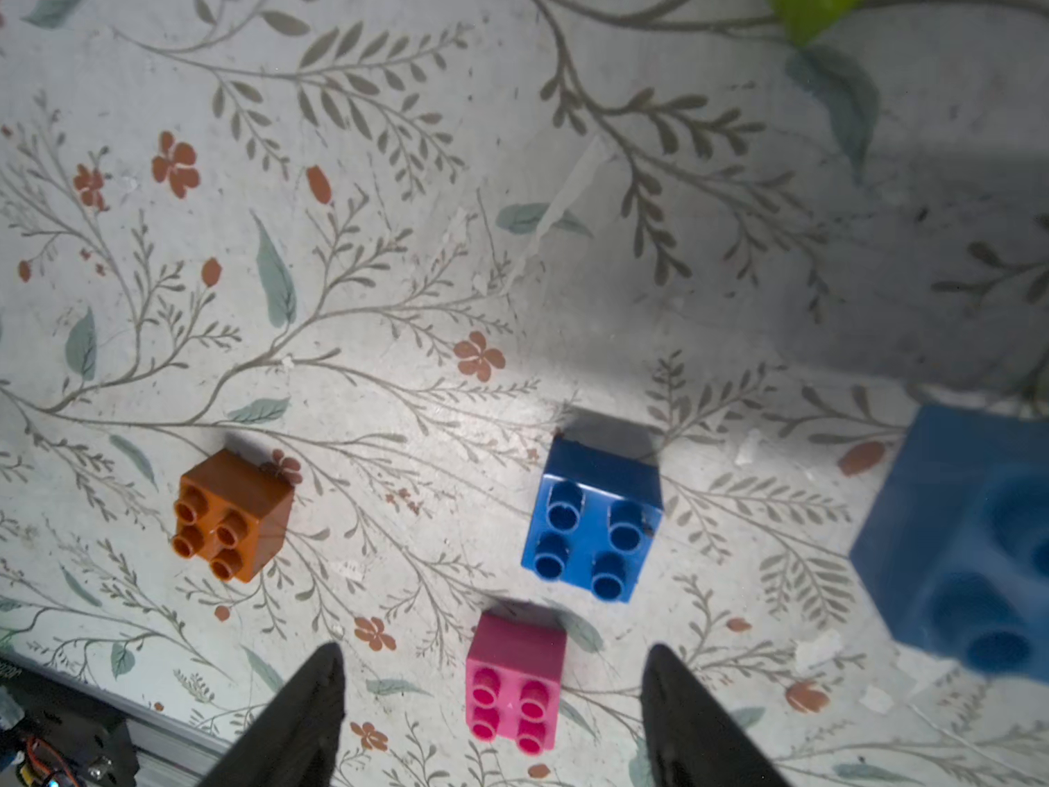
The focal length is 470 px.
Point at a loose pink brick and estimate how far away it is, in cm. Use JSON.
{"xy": [515, 679], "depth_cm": 15.1}
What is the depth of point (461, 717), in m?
0.195
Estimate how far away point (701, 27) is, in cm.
9.6
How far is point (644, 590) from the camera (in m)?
0.150
